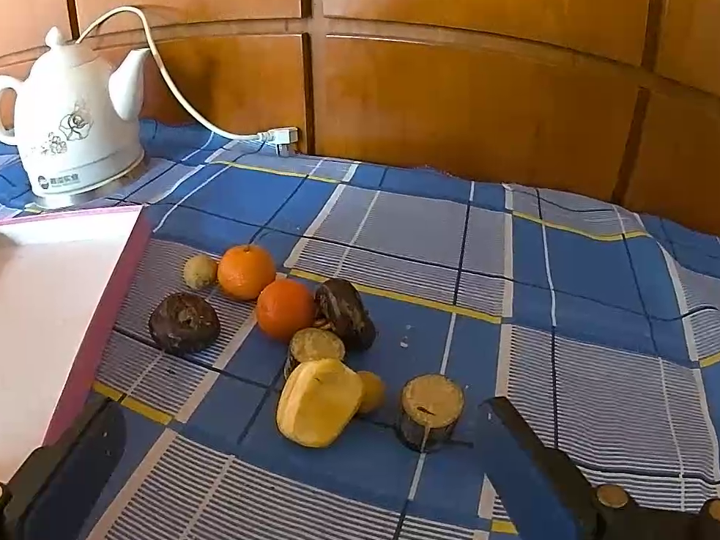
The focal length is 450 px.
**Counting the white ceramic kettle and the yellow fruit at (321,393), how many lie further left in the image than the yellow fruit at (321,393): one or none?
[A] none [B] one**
B

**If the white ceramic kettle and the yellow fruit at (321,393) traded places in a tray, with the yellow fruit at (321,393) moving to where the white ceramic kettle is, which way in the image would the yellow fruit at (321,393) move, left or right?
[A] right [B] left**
B

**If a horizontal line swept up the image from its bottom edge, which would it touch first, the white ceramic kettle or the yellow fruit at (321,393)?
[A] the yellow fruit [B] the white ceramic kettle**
A

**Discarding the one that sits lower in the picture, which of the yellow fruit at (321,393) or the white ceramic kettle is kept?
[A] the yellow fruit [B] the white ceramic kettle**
B

